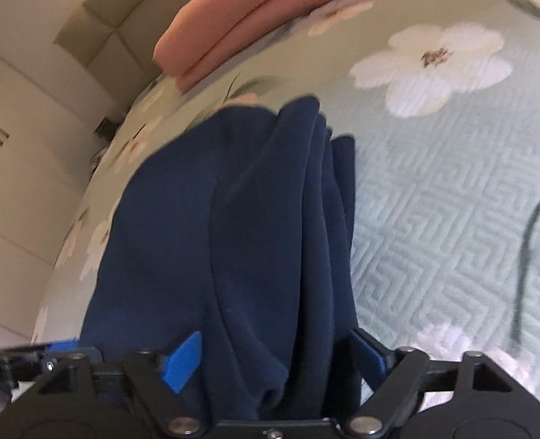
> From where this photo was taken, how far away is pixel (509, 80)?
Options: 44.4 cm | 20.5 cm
20.5 cm
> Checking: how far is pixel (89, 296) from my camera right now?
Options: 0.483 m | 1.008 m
0.483 m
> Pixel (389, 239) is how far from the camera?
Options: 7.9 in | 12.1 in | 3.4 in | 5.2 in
7.9 in
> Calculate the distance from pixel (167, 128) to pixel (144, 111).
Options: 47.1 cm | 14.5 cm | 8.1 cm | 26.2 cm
47.1 cm
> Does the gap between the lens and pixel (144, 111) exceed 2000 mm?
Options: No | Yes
No
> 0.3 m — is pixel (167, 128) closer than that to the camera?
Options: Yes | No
No
